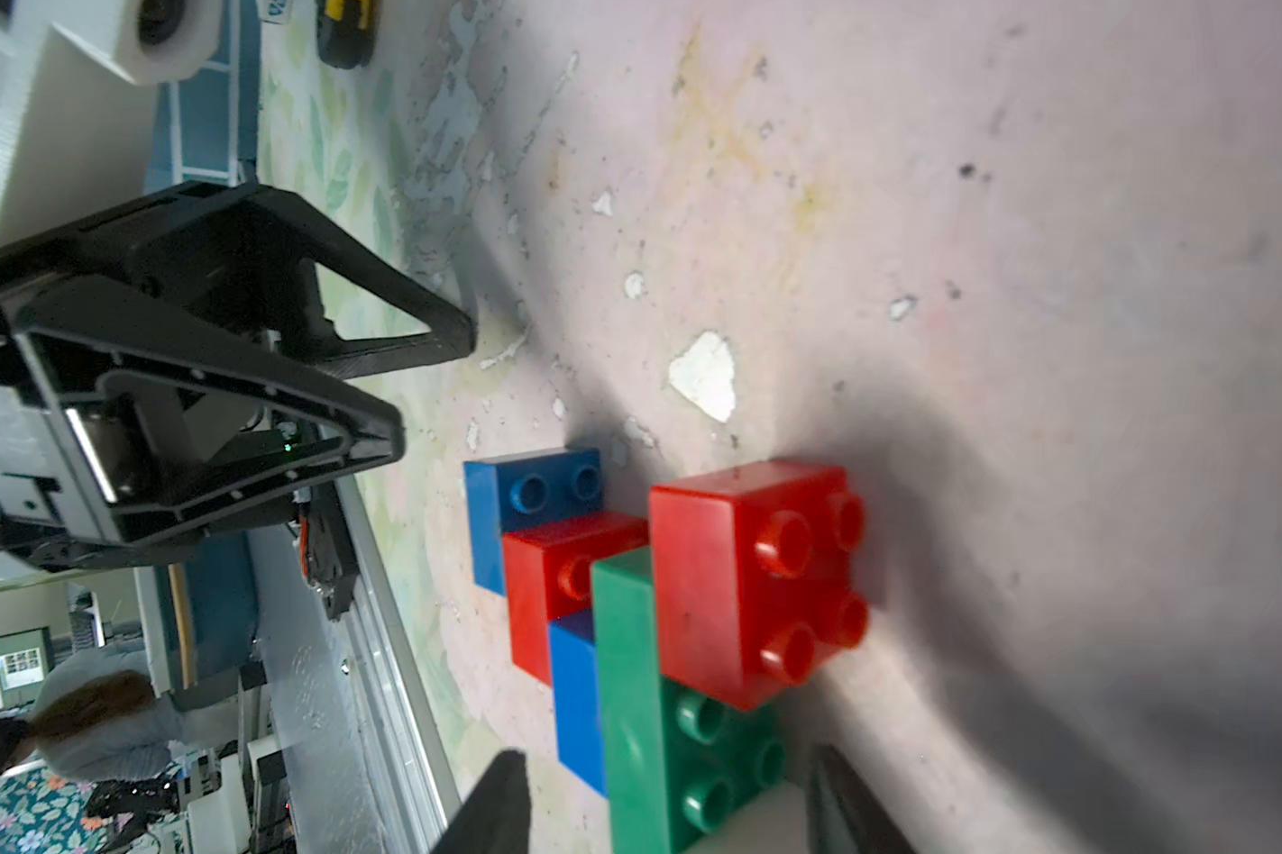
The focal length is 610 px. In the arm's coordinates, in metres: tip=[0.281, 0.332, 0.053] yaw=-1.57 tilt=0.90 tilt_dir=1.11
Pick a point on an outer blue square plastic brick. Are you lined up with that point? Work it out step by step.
Outer blue square plastic brick: pixel (528, 489)
Spot straight below the gripper: (713, 729)
Gap right in the picture: about -0.066 m
Gap up in the picture: about 0.028 m
Picture right, in the arm's axes = (cos(yaw), sin(yaw)) = (cos(-1.57), sin(-1.57)) = (0.001, -1.000)
Picture up, in the arm's axes = (-sin(yaw), cos(yaw)) = (1.000, 0.001)
Move = gap right * picture right + gap up * picture up = -0.066 * (0.001, -1.000) + 0.028 * (1.000, 0.001) = (0.028, 0.066) m
Target = tip + move = (0.281, 0.332) + (0.028, 0.066) = (0.309, 0.398) m
Distance to move = sqrt(0.028^2 + 0.066^2) = 0.072 m
Lined up (within 0.02 m)? 0.072 >= 0.02, so no
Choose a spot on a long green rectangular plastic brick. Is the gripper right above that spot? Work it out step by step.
Long green rectangular plastic brick: pixel (629, 691)
Spot straight below the gripper: (713, 729)
Gap right in the picture: about -0.015 m
Gap up in the picture: about 0.003 m
Picture right, in the arm's axes = (cos(yaw), sin(yaw)) = (cos(-1.57), sin(-1.57)) = (0.001, -1.000)
Picture up, in the arm's axes = (-sin(yaw), cos(yaw)) = (1.000, 0.001)
Move = gap right * picture right + gap up * picture up = -0.015 * (0.001, -1.000) + 0.003 * (1.000, 0.001) = (0.003, 0.015) m
Target = tip + move = (0.281, 0.332) + (0.003, 0.015) = (0.284, 0.347) m
Distance to move = sqrt(0.003^2 + 0.015^2) = 0.015 m
Lined up (within 0.02 m)? 0.015 < 0.02, so yes
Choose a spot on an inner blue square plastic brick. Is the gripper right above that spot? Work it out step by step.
Inner blue square plastic brick: pixel (577, 707)
Spot straight below the gripper: (713, 729)
Gap right in the picture: about -0.035 m
Gap up in the picture: about -0.010 m, ignoring height (the point only appears above the landing spot because of the viewpoint)
Picture right, in the arm's axes = (cos(yaw), sin(yaw)) = (cos(-1.57), sin(-1.57)) = (0.001, -1.000)
Picture up, in the arm's axes = (-sin(yaw), cos(yaw)) = (1.000, 0.001)
Move = gap right * picture right + gap up * picture up = -0.035 * (0.001, -1.000) + (-0.010) * (1.000, 0.001) = (-0.010, 0.035) m
Target = tip + move = (0.281, 0.332) + (-0.010, 0.035) = (0.271, 0.367) m
Distance to move = sqrt((-0.010)^2 + 0.035^2) = 0.036 m
Lined up (within 0.02 m)? 0.036 >= 0.02, so no
